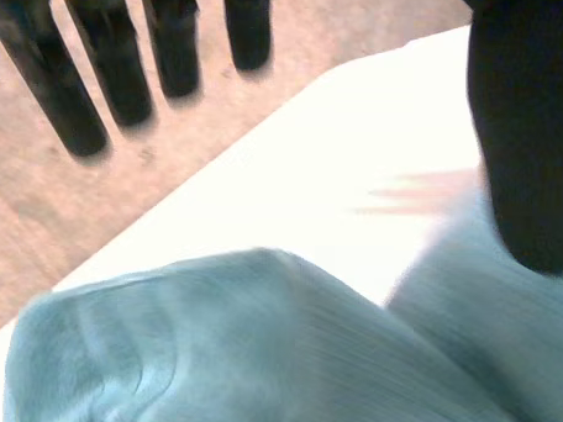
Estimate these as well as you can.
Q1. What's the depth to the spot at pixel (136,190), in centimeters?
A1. 72.6 cm

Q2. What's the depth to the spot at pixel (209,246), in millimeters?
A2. 521 mm

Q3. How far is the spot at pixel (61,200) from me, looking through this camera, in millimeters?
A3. 656 mm

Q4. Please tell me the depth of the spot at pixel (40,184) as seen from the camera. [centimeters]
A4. 63.8 cm

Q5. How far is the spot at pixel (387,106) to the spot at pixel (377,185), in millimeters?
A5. 200 mm

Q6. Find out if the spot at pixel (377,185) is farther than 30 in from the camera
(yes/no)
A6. no

